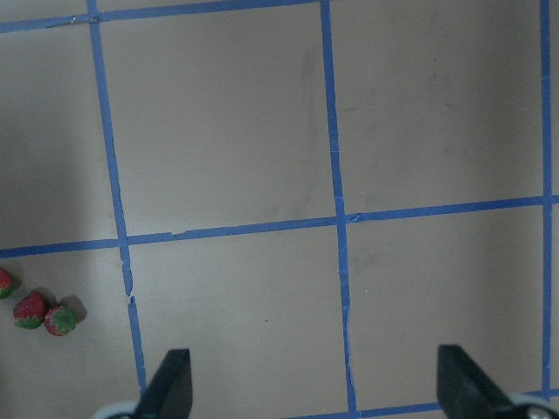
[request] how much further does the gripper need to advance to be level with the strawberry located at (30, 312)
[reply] Around 10.3 inches forward.
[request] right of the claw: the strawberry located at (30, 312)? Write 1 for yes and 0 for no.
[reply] 0
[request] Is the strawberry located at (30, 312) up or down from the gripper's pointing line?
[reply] Shift down.
